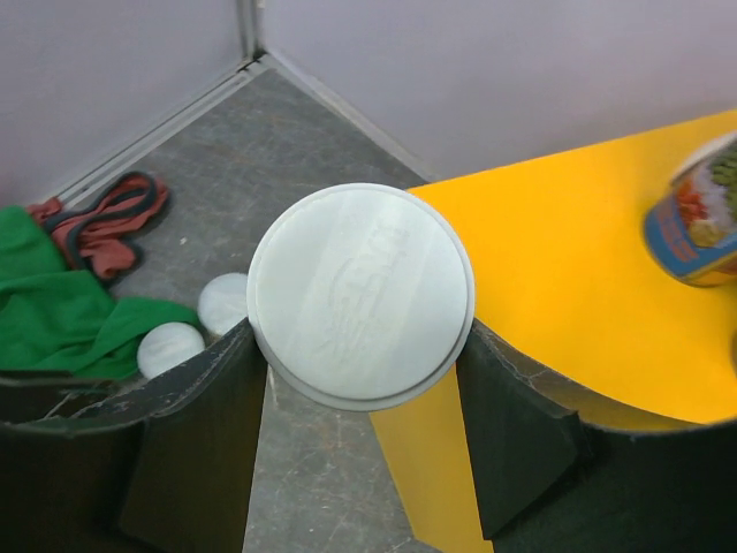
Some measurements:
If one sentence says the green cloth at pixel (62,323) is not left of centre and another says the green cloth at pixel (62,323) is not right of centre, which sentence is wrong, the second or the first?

the first

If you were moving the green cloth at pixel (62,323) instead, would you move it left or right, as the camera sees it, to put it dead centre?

right

